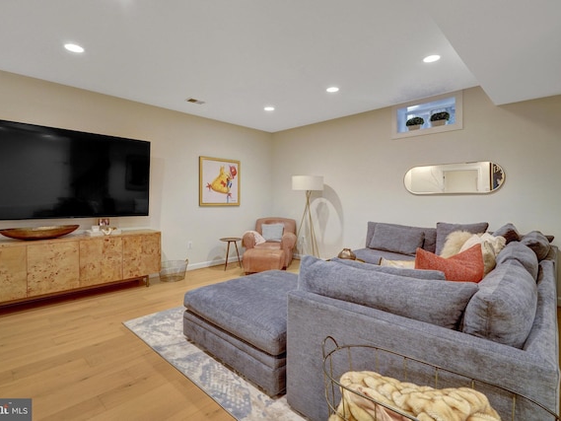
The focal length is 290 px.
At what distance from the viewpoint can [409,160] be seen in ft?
13.7

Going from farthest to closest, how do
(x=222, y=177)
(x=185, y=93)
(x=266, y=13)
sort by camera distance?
(x=222, y=177)
(x=185, y=93)
(x=266, y=13)

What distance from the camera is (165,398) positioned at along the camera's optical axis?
175 centimetres

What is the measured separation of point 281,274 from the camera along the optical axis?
2.74 meters

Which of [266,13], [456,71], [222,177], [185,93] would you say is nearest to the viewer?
[266,13]

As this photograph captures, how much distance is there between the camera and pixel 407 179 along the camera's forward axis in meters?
4.19

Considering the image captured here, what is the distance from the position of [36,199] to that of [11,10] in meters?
1.89

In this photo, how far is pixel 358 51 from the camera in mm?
2624

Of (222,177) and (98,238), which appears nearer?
(98,238)

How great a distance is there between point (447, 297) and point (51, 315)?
353 centimetres

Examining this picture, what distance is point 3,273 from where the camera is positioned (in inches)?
111

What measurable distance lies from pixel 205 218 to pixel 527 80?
173 inches

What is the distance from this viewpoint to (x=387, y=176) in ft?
14.4

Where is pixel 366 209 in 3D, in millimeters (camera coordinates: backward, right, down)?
(-4640, 1347, -17)

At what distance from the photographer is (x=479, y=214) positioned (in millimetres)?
3636

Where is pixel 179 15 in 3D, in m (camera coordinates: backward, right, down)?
(-2.14, -0.73, -1.42)

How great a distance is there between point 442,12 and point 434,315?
69.6 inches

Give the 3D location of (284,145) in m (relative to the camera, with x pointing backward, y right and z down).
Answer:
(-5.83, 0.08, -1.29)

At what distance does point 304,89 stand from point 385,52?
113cm

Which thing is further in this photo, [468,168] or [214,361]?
[468,168]

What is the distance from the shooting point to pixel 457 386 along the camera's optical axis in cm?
101

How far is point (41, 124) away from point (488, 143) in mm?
5239

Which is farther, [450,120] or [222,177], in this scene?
[222,177]
